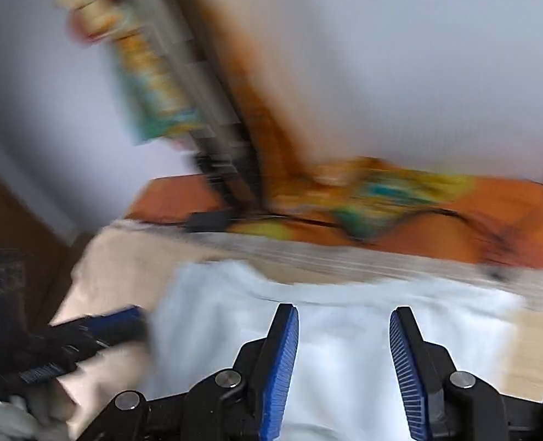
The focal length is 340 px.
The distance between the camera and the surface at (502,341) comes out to 0.151 m.
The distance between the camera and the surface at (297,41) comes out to 0.218 m.
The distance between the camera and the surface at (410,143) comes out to 0.247 m.
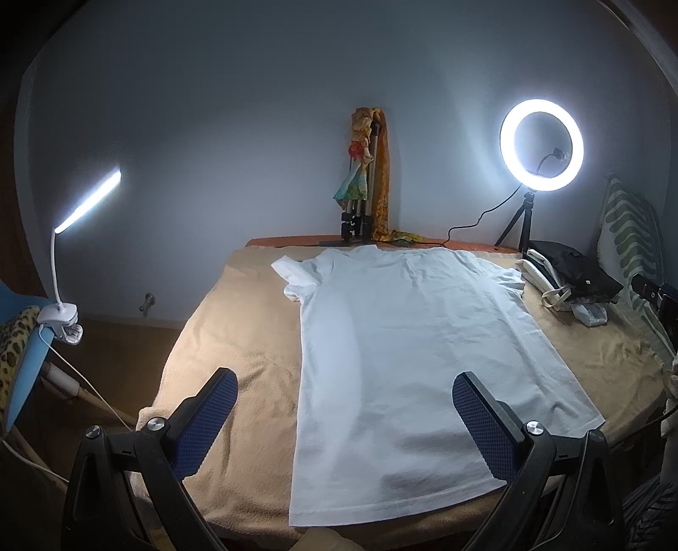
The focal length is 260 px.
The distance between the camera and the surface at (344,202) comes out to 0.585 m.
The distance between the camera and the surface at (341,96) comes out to 0.486 m.
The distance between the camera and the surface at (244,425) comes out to 0.238 m.
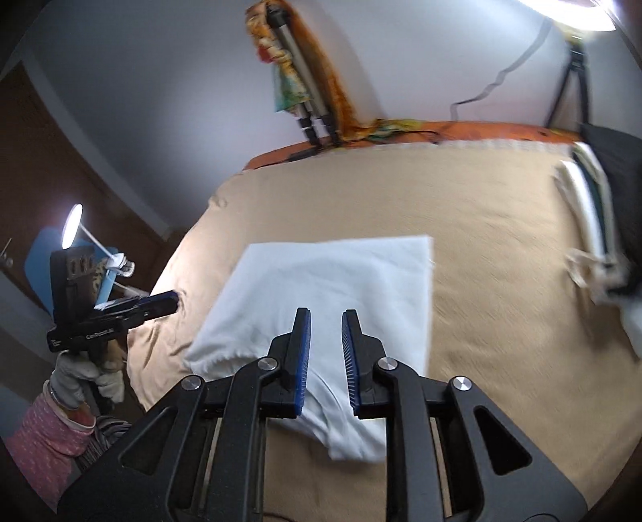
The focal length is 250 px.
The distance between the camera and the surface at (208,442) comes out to 0.052 m.
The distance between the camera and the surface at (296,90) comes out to 0.365 m.
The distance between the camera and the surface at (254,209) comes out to 0.432 m.
